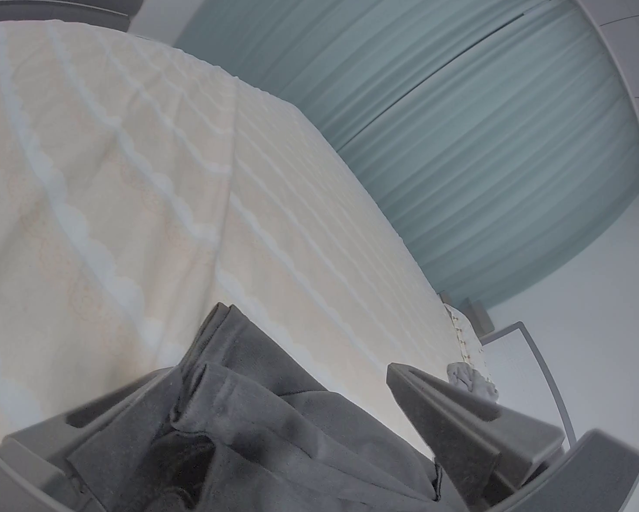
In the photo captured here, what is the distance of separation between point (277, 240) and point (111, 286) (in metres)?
0.169

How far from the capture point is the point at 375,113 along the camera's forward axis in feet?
4.094

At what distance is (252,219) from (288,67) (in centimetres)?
153.1

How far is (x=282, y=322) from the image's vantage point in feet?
0.603

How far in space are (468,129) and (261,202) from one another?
152.4 centimetres

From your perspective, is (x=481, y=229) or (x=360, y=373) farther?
(x=481, y=229)

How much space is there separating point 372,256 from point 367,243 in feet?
0.158

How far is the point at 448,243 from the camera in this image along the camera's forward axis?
1.506m

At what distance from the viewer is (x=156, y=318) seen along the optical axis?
4.00 inches

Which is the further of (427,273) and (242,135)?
(427,273)

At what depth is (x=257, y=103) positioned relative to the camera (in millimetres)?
521

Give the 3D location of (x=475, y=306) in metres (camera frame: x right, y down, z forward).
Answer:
(1.289, 0.399, 1.671)

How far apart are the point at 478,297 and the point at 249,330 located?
81.21 inches

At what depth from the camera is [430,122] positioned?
1.207 meters

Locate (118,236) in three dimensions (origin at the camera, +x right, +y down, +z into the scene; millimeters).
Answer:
(-118, -12, 102)

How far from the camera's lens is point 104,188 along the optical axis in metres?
0.104

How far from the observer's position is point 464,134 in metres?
1.190

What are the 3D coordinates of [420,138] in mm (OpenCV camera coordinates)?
(635, -714, 1260)

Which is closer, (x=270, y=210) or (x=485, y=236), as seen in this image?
(x=270, y=210)

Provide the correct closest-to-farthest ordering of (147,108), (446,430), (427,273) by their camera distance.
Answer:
(446,430) < (147,108) < (427,273)

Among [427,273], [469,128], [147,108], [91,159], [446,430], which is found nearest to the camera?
[446,430]

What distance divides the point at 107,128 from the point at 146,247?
120mm

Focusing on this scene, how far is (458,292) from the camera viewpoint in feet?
5.500
